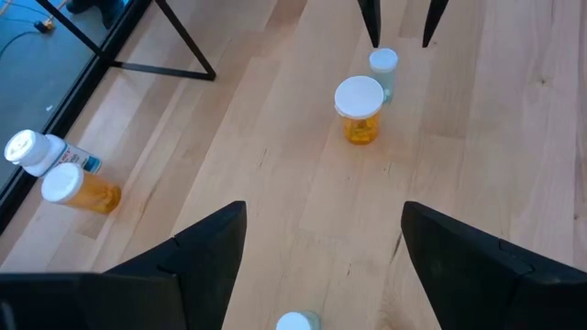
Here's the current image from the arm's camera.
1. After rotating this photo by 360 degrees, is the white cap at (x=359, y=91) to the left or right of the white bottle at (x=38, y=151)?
Right
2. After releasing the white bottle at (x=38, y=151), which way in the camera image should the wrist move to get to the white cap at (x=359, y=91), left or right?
Right
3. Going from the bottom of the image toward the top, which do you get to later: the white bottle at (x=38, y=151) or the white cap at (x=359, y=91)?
The white cap
